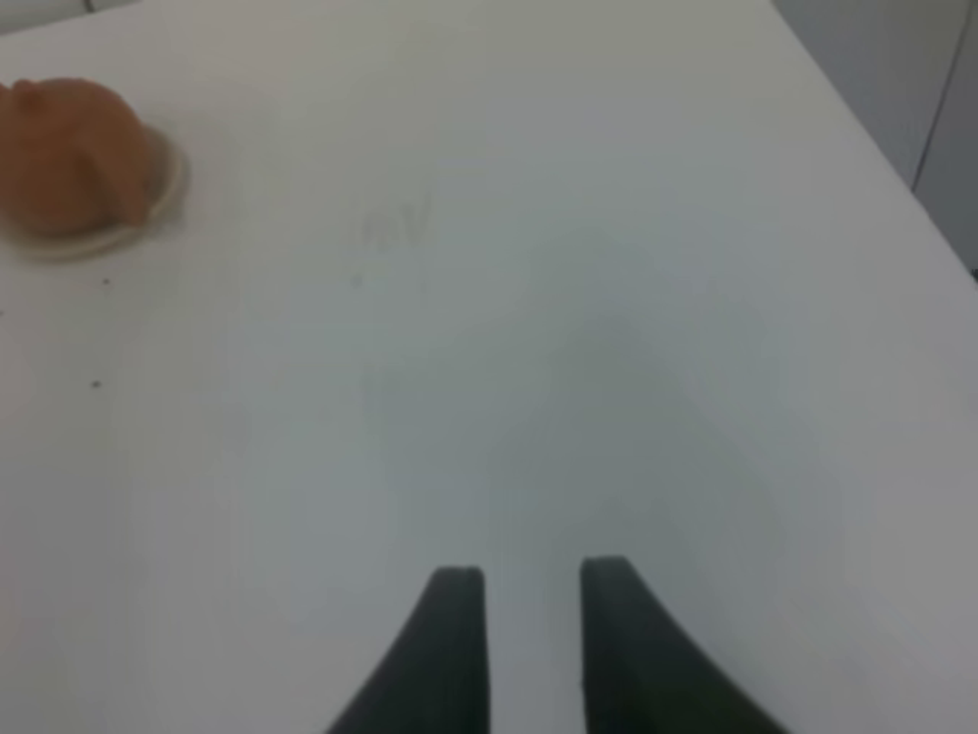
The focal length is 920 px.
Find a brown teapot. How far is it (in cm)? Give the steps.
Location: (77, 152)
Edge pixels: (76, 80), (76, 233)
Apparent size = 233 - 80 = 153 px
Physical size ≈ 8.0 cm
Distance = focal length · physical size / apparent size = 920 · 8.0 / 153 = 48.1 cm
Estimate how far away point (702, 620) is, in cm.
34.0
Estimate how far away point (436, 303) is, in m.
0.458
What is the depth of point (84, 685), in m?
0.364
